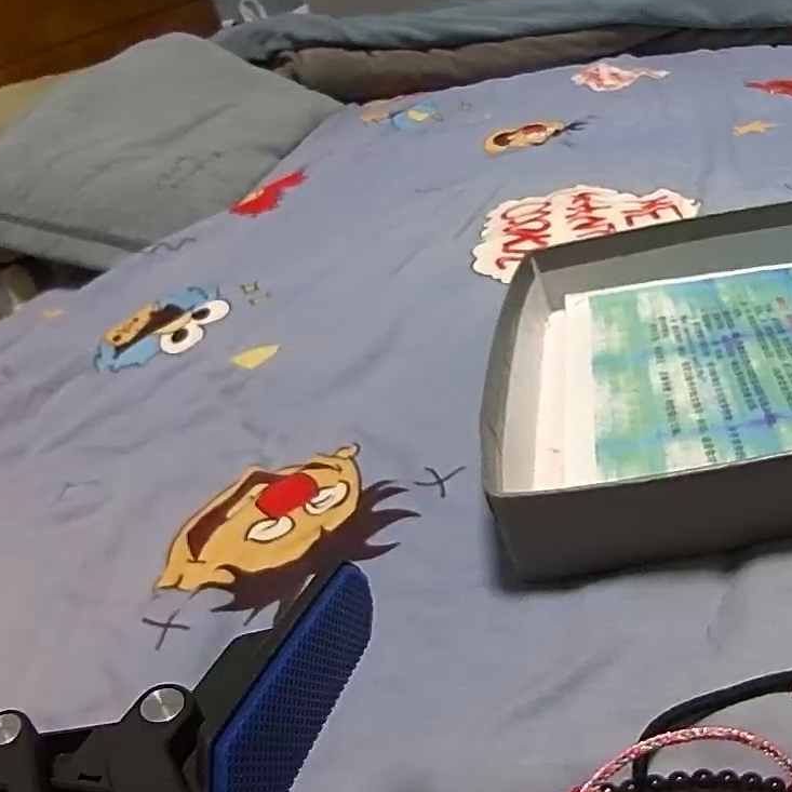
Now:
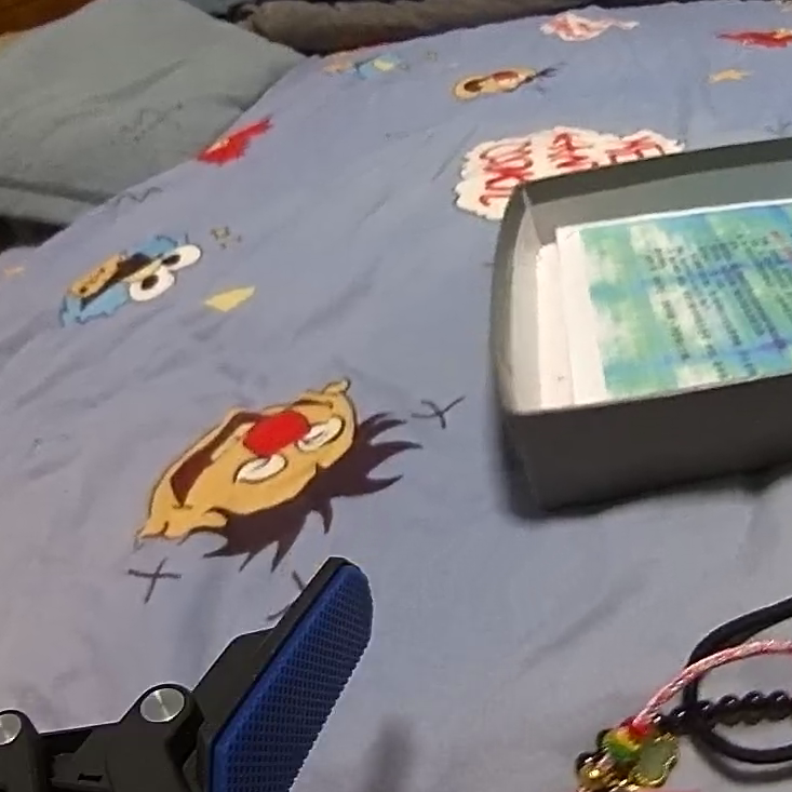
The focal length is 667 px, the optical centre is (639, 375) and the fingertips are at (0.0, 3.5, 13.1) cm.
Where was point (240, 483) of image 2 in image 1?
[250, 542]
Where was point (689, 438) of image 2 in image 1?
[668, 520]
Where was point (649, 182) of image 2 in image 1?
[661, 247]
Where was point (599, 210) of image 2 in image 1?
[609, 275]
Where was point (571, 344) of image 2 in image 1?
[567, 416]
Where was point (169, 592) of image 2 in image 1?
[178, 642]
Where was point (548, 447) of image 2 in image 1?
[528, 527]
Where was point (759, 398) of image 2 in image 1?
[738, 482]
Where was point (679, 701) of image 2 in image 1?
[629, 775]
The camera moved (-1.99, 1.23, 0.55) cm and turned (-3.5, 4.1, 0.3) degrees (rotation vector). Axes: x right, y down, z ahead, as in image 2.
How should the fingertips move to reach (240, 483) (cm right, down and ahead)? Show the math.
Same point in image 1: (250, 542)
Lens distortion: too large to triangulate
Depth ≈ 19.7 cm
Right of the camera ≈ -13.7 cm
Down from the camera ≈ 3.7 cm
From the fingertips = (right, down, depth) - fingertips = (-13.7, 3.7, 19.7) - (0.0, 3.5, 13.1) = (-13.7, 0.2, 6.6) cm
Between the fingers? no
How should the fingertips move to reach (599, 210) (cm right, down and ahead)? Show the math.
Same point in image 1: (609, 275)
Lens distortion: small
Without the rotation = (609, 275) rotated by (3.5, -4.1, -0.3) degrees = (560, 232)
Parallax in x = 560 - 599 = -39 px
Pixels from centre = 560 - 639 = -79 px
Depth = (focal length * move right - pixels from centre * move ahead) / parallax = (667 * (-1.99) - (-79) * 0.55) / (-39) = (-1327.33 - (-43.45)) / (-39) = -1283.88 / (-39) = 32.9 cm
Right of the camera ≈ -2.0 cm
Down from the camera ≈ -8.3 cm
From the fingertips = (right, down, depth) - fingertips = (-2.0, -8.3, 32.9) - (0.0, 3.5, 13.1) = (-2.0, -11.8, 19.8) cm
Between the fingers? no
